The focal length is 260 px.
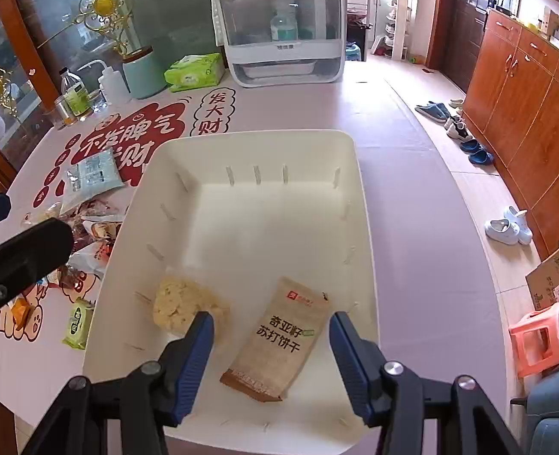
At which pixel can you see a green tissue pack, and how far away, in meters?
[195, 70], 0.517 meters

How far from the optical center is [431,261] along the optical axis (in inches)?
10.96

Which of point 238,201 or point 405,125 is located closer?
point 238,201

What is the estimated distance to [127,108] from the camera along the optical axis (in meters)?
0.564

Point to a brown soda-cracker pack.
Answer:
[280, 346]

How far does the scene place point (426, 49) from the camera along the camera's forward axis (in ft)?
7.051

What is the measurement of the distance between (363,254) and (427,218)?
0.534 ft

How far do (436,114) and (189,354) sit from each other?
7.036 feet

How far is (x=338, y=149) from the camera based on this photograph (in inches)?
11.60

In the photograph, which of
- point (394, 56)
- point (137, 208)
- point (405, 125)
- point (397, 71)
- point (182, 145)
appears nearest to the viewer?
point (137, 208)

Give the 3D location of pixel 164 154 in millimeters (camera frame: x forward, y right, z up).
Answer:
(302, -145, 96)

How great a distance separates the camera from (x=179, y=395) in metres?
0.063

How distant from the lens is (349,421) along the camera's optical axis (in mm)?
178

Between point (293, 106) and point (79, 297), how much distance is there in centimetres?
48.3

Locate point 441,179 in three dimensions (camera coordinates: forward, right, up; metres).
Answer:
(0.348, 0.252, 0.079)

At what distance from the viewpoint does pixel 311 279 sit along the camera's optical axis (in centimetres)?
27.6

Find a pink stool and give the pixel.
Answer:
(545, 334)

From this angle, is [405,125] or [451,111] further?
[451,111]

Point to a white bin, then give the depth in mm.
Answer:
(369, 253), 196 mm

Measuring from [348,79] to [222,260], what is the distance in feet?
1.655

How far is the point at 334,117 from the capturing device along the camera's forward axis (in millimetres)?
440

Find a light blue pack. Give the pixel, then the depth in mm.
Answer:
[92, 174], 377 mm
